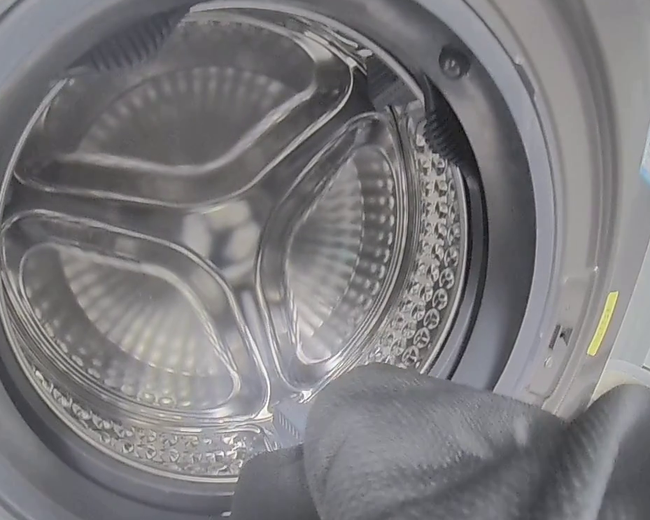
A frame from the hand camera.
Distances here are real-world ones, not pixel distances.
> Quick check: how far is the spot at (569, 248) from the spot at (539, 220)?
They're about 4.9 cm apart.
> Determine whether the spot at (471, 334) or the spot at (503, 164) is closer to the camera.
It's the spot at (503, 164).
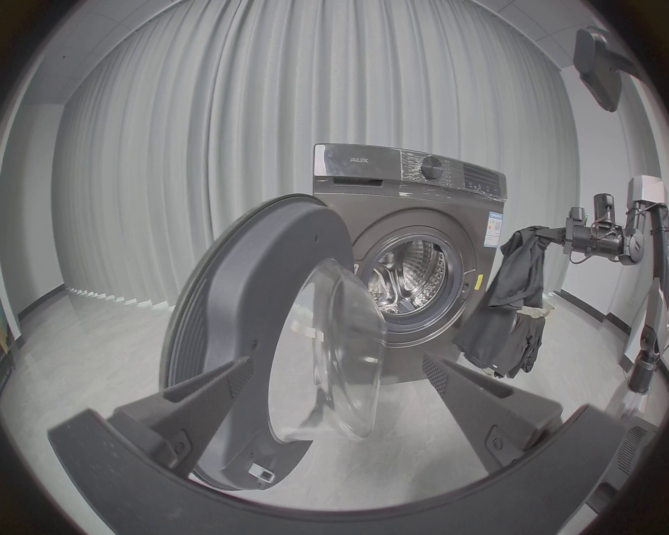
> Quick check: how far is the spot at (389, 162) from the spot at (464, 155)?
They're about 97.3 cm apart.
> Determine whether the spot at (464, 155) or the spot at (401, 195) is closer to the camera.
It's the spot at (401, 195).
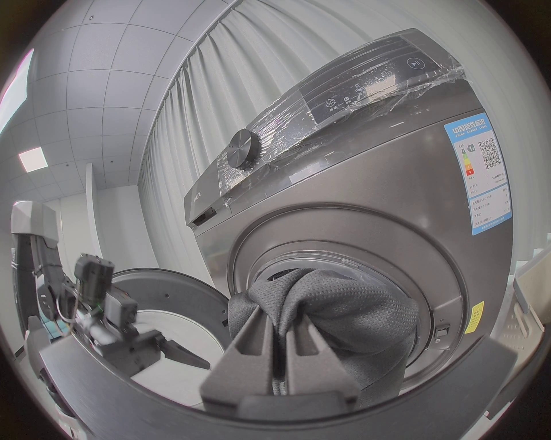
> Quick check: how far is the spot at (344, 111) from the spot at (395, 182)?
They're about 8.6 cm apart.
> Determine whether the spot at (277, 94) or the spot at (258, 167) is closer to the camera.
It's the spot at (258, 167).
